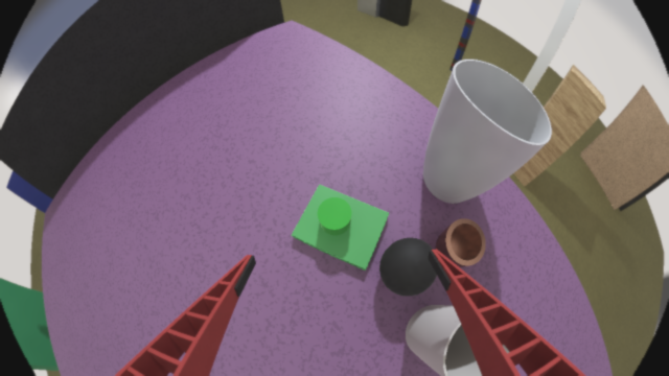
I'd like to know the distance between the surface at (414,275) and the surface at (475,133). 4 inches.
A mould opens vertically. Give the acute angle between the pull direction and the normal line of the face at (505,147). 90°.
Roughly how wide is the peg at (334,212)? 1 inch.
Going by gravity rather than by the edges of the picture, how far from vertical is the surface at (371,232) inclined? 90°.
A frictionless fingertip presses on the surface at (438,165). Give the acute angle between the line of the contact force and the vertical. 83°.
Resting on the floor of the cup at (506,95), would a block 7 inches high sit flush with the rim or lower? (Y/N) N.
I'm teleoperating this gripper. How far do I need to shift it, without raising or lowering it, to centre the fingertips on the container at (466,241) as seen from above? 4 inches.
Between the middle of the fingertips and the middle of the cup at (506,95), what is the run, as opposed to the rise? 5 inches.
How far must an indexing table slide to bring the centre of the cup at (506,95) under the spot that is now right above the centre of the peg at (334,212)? 5 inches.
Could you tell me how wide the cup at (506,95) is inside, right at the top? 3 inches.
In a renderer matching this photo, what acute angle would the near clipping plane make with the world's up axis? 64°.
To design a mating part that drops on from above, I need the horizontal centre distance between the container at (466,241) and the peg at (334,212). 4 inches.
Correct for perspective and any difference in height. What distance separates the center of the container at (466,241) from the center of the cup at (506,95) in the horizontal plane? 3 inches.
